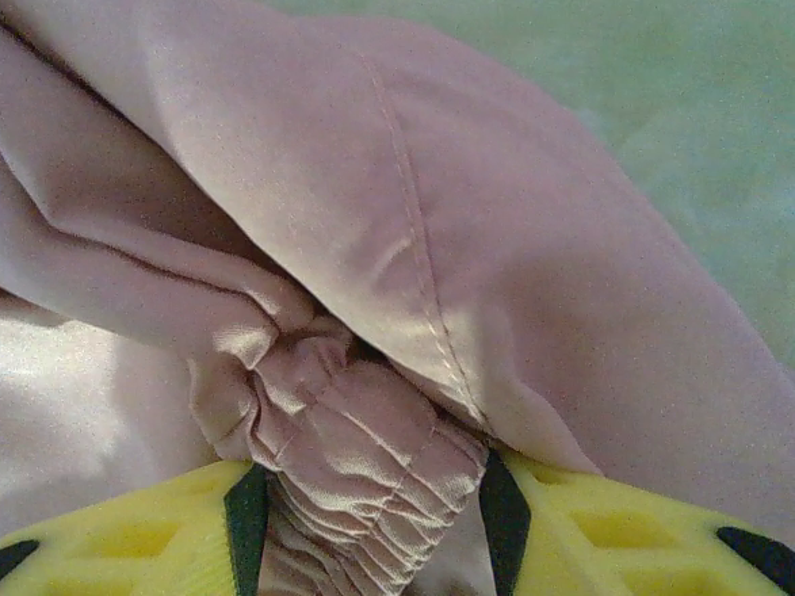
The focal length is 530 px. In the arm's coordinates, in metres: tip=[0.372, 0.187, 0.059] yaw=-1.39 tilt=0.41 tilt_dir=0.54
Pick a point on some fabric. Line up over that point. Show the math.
Fabric: pixel (396, 267)
Spot straight below the gripper: (375, 478)
Offset right in the image ≈ 0.006 m
Offset up in the image ≈ 0.038 m
Image right, in the arm's axes = (cos(yaw), sin(yaw)) = (cos(-1.39), sin(-1.39)) = (0.180, -0.984)
Image up, in the arm's axes = (-sin(yaw), cos(yaw)) = (0.984, 0.180)
Move = offset right × image right + offset up × image up = 0.006 × (0.180, -0.984) + 0.038 × (0.984, 0.180) = (0.038, 0.001) m
Target = tip + move = (0.372, 0.187) + (0.038, 0.001) = (0.410, 0.188) m
Distance to move = √(0.038² + 0.001²) = 0.038 m
Lined up before the move (within 0.02 m)? 0.038 ≥ 0.02, so no
